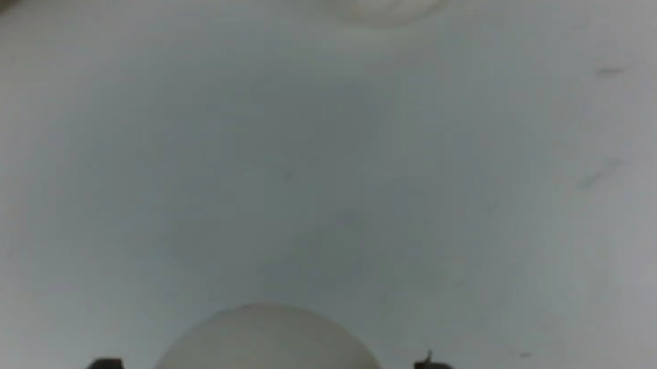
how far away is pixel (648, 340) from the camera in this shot 22.0 centimeters
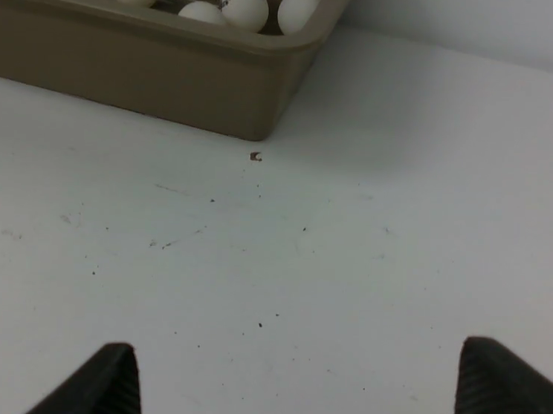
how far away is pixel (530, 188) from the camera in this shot 44.7 centimeters
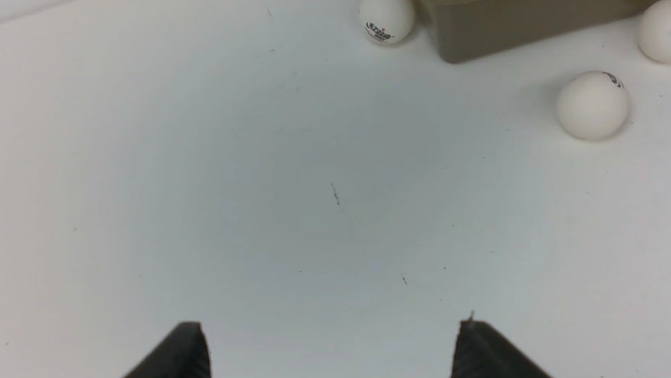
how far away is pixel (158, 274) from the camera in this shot 38.5 centimeters
